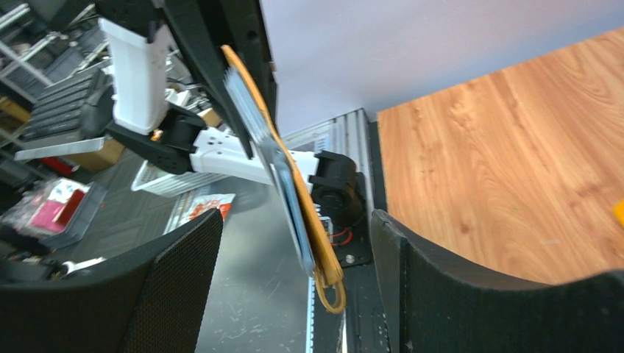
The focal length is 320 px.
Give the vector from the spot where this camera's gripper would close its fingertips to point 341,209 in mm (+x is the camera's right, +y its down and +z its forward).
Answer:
(57, 36, 359)

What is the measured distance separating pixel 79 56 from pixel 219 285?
422.8 cm

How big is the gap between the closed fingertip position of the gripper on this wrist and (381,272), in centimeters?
4.6

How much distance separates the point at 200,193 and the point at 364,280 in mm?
566

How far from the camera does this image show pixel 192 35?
0.702 feet

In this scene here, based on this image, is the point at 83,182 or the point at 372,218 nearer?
the point at 372,218

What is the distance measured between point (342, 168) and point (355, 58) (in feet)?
1.026

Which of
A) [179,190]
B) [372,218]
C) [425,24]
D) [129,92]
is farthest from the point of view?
[179,190]

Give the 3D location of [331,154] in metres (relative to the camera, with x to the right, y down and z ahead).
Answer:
(0.036, -0.032, 0.511)

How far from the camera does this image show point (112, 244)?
2665mm

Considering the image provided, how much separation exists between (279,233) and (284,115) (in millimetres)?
317

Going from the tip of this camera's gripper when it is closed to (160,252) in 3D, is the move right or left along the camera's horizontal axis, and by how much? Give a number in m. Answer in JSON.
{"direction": "left", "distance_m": 0.037}

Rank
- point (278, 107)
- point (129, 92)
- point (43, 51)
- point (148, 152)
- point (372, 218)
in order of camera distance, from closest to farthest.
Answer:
1. point (372, 218)
2. point (129, 92)
3. point (148, 152)
4. point (278, 107)
5. point (43, 51)

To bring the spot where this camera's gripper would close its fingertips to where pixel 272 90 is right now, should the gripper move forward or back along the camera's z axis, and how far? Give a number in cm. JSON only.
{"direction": "forward", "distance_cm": 12.7}

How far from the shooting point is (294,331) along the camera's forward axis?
1.679ft

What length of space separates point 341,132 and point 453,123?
0.254m

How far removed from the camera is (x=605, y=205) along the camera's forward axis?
412 mm

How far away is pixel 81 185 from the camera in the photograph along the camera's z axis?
10.752 ft

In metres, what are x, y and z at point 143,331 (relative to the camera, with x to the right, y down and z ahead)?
(-0.041, 0.039, 0.078)

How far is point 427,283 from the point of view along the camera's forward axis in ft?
0.258

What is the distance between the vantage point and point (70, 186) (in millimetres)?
3161

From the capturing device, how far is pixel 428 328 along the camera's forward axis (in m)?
0.077

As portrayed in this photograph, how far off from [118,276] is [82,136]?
23.00 inches

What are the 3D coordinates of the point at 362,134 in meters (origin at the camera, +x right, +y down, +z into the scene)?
(0.123, -0.092, 0.730)

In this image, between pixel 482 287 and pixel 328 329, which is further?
pixel 328 329

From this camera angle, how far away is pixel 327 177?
0.488m

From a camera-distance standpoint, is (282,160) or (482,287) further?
(282,160)
